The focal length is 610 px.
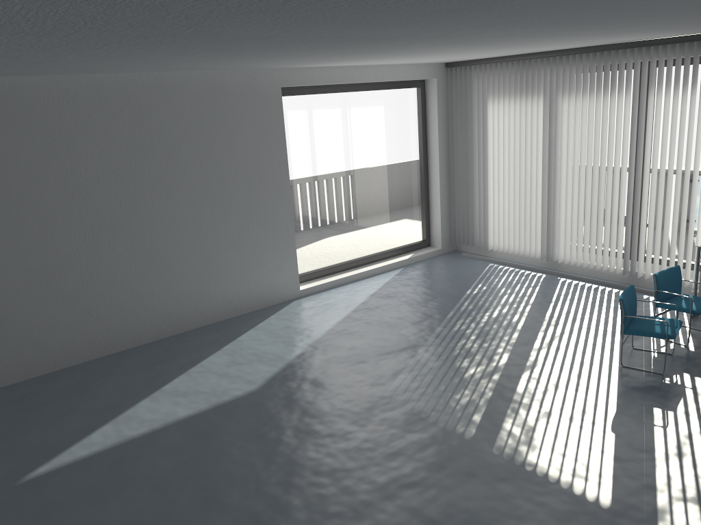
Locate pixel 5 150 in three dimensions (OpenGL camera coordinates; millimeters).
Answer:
(-3535, 1153, -6214)

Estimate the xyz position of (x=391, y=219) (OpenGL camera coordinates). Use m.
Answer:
(0.68, 0.73, -10.20)

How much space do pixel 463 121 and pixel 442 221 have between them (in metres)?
1.74

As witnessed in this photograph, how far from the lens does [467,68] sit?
960 centimetres

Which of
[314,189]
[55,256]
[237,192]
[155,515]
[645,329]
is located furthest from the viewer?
[314,189]

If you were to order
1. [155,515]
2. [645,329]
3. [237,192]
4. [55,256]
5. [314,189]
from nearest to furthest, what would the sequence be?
[155,515], [645,329], [55,256], [237,192], [314,189]

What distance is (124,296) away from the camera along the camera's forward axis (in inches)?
285

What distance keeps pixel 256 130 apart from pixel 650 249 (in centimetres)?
544

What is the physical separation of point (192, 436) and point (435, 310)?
375 cm

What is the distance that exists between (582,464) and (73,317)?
18.1ft

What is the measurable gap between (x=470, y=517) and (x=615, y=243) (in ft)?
18.3

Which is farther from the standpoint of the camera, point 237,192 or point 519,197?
point 519,197

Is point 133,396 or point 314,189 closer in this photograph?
point 133,396

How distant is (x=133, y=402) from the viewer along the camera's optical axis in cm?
601

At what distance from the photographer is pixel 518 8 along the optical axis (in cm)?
348

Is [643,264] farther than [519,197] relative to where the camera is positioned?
No

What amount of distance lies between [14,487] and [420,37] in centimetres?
481

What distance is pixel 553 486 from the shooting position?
4.33m

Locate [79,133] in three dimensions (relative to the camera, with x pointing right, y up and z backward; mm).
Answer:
(-2964, 1409, -6630)

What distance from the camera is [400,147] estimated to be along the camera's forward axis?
10062 mm

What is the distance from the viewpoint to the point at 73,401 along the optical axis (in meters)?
6.12

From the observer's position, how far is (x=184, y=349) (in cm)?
724

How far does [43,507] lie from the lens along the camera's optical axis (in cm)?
449
